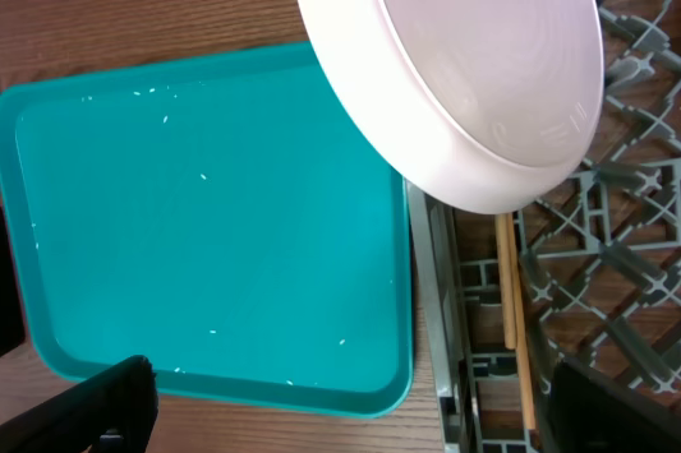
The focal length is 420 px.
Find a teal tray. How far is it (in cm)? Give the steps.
Location: (206, 198)
Opposite edges: (182, 61), (234, 401)
Span in the image = sqrt((234 - 182)^2 + (401 - 61)^2) = 344 px
Physical span: about 30.3 cm
Depth = focal length * physical span / span in the image = 420 * 30.3 / 344 = 37.0 cm
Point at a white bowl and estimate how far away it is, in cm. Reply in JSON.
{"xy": [464, 77], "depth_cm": 14.9}
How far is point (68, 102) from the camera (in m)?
0.39
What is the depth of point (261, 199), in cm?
35.2
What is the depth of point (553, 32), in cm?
18.8
